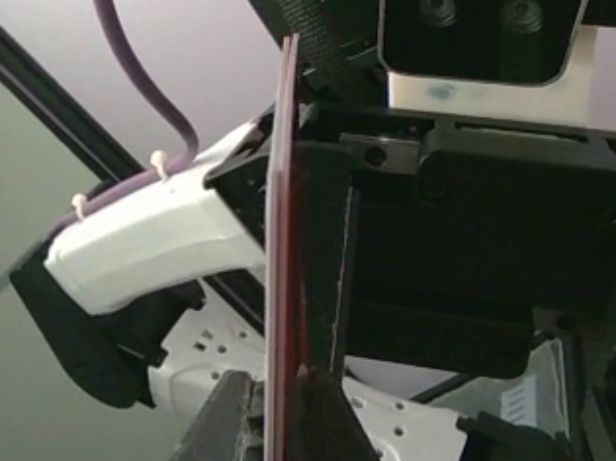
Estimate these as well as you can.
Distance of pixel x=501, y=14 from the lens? 6.5 in
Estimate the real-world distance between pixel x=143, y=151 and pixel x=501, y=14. 25.9 in
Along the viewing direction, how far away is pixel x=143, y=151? 31.0 in
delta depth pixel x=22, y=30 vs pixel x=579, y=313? 21.0 in
